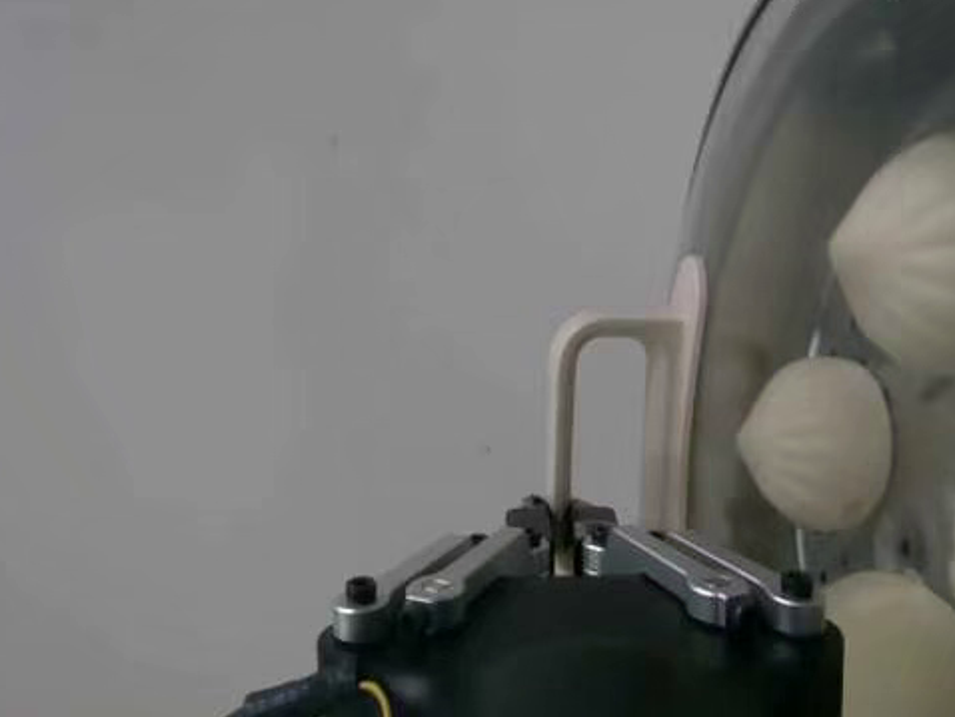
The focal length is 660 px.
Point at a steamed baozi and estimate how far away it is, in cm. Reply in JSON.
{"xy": [818, 426], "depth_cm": 27.6}
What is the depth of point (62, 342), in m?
0.520
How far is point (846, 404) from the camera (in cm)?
27.5
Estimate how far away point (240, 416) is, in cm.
52.3
